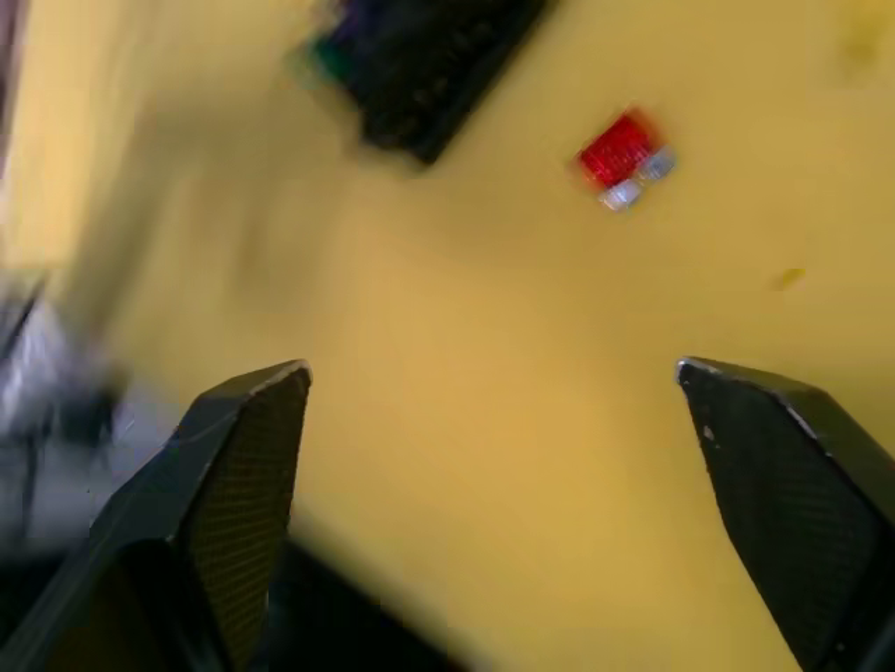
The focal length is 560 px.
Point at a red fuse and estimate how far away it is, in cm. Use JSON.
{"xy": [629, 157], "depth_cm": 12.2}
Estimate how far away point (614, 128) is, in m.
0.126
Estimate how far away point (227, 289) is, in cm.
21.9
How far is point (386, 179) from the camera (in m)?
0.173
